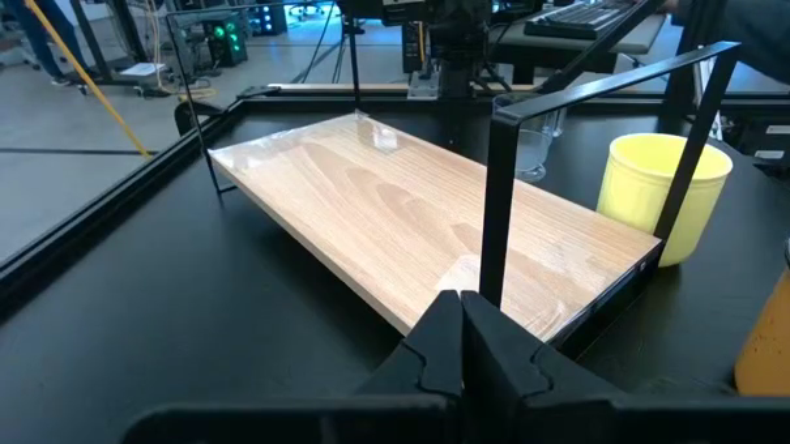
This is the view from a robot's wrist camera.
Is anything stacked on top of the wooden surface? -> No, nothing is stacked there.
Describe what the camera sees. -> A dark gripper points at a black tabletop holding a wooden shelf with a black metal frame. Cups stand behind the shelf, and an orange-brown object is partly visible at the right edge. Beyond the table is a room with a pale floor, cables and electronic equipment.
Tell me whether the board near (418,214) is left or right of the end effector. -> left
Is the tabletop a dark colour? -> Yes, it's black.
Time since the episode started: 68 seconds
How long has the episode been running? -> 68 seconds
